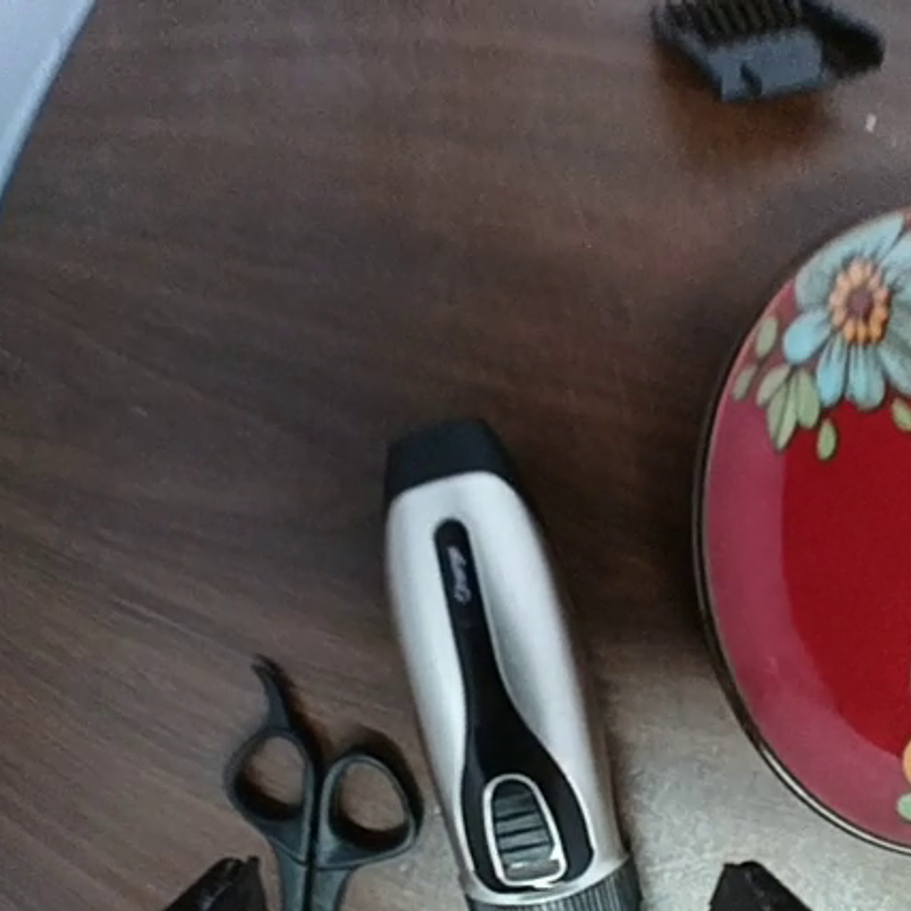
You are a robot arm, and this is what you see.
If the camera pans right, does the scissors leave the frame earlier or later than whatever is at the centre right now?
Earlier.
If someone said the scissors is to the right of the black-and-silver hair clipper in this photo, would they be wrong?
Yes.
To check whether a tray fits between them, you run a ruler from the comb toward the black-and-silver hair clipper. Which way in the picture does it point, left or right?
Left.
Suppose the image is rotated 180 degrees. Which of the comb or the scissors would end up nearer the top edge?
The scissors.
